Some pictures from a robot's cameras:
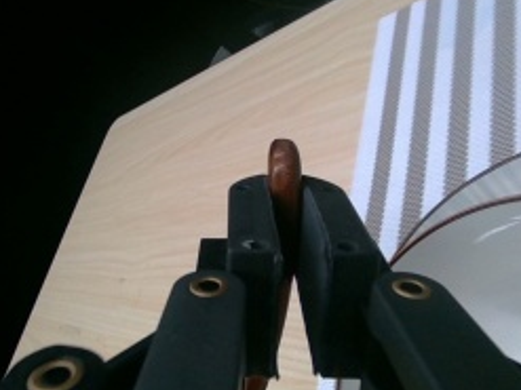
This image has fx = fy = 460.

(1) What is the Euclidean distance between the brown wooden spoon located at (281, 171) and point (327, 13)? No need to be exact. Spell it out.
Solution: thirty-four centimetres
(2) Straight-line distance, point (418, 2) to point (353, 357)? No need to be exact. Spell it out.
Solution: thirty-one centimetres
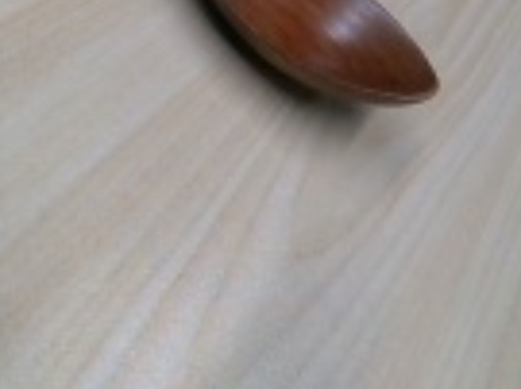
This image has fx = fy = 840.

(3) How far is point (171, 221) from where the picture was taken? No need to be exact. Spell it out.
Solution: fifteen centimetres
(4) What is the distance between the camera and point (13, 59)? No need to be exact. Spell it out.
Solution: fourteen centimetres
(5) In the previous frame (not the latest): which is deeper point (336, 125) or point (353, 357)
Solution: point (336, 125)
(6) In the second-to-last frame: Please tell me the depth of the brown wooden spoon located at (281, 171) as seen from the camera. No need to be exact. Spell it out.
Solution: ten centimetres
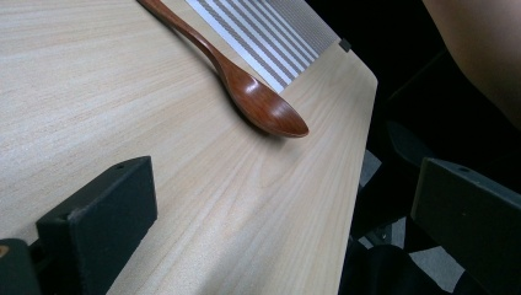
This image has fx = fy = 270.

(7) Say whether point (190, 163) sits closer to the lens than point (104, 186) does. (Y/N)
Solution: N
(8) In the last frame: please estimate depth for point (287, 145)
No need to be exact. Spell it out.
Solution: nineteen centimetres
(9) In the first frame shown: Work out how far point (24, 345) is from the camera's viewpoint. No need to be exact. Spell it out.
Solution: fifty-seven centimetres
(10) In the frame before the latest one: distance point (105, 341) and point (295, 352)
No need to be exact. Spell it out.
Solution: four centimetres
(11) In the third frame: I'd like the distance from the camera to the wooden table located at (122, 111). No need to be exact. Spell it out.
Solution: thirteen centimetres
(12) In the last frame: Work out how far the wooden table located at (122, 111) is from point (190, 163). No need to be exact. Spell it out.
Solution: four centimetres
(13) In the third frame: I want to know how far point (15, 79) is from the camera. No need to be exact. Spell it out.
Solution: ten centimetres
